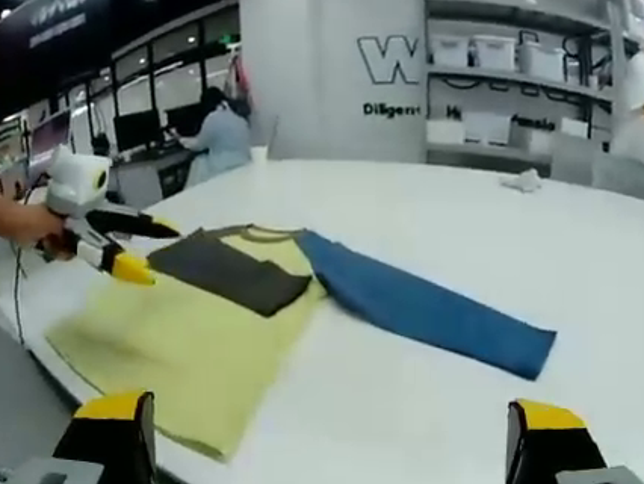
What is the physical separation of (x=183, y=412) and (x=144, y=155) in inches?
105.68

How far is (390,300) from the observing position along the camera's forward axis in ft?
1.279

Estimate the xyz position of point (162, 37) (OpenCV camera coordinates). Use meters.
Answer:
(-2.245, -2.916, 3.422)

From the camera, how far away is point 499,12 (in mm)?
1664

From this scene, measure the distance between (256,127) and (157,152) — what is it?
93.7 centimetres

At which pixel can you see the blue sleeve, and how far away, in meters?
[428,307], 0.371 meters

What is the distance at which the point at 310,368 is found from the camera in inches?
11.78

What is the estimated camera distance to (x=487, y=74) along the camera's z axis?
1712 millimetres

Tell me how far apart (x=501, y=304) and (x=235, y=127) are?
232.4 centimetres

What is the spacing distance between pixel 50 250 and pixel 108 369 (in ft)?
0.567

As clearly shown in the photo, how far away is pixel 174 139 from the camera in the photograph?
2.559m

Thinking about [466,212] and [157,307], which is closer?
[157,307]

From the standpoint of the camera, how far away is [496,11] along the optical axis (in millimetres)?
1648

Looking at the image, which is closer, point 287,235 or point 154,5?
point 287,235

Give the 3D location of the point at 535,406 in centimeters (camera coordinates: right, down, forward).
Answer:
(7.3, 5.5, 8.0)

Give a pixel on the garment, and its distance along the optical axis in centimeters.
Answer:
(232, 330), 35.3 centimeters

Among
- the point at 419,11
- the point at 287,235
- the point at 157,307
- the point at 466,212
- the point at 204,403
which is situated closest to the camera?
the point at 204,403

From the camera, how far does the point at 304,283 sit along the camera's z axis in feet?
1.410

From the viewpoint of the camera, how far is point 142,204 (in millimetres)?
2307
